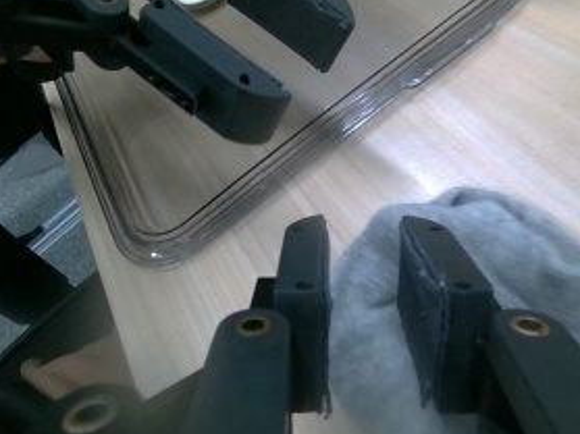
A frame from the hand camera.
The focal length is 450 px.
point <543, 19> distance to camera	6.3 inches.
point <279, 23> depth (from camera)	5.7 inches.
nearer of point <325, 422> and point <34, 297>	Point <325, 422>.
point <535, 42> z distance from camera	6.2 inches.
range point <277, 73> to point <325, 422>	5.7 inches.
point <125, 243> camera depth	7.3 inches.
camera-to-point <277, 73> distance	8.0 inches.
